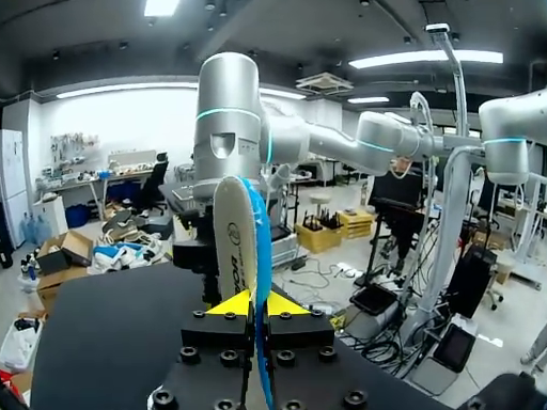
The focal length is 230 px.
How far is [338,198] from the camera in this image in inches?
189.31

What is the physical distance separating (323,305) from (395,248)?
1.04 metres

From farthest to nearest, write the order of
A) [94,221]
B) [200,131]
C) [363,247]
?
[94,221]
[363,247]
[200,131]

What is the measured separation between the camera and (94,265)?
3.249ft

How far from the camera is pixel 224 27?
8.195 feet

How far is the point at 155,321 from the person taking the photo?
429 millimetres

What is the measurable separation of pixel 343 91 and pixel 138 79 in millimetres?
4679

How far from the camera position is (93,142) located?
10.931 feet

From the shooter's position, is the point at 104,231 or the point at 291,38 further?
the point at 291,38

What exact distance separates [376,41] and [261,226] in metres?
4.66

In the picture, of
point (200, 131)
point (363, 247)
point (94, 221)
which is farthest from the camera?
point (94, 221)

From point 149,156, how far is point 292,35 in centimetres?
372.2

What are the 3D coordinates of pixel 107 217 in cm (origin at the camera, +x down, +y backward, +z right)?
(19.4, -307.3, -280.2)

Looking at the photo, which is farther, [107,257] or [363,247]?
[363,247]

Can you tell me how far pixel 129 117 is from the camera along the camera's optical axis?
3.65m

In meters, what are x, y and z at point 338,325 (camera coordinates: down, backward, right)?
(0.781, -1.288, 0.434)

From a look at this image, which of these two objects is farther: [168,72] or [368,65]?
[168,72]

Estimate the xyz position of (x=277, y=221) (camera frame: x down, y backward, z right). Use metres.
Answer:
(0.165, -2.265, 0.038)

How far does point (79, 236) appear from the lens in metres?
1.14

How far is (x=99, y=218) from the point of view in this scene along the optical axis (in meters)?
3.17

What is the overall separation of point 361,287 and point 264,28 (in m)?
4.28

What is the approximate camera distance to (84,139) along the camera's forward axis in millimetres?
3203

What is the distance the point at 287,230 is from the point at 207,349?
6.988 feet
